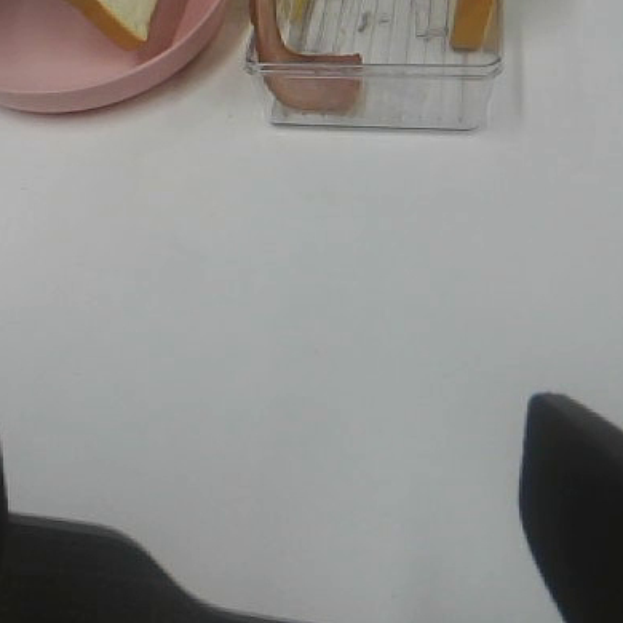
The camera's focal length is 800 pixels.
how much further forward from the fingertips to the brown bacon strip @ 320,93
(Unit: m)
0.334m or so.
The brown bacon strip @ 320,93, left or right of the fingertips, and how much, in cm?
That's 4.4cm right.
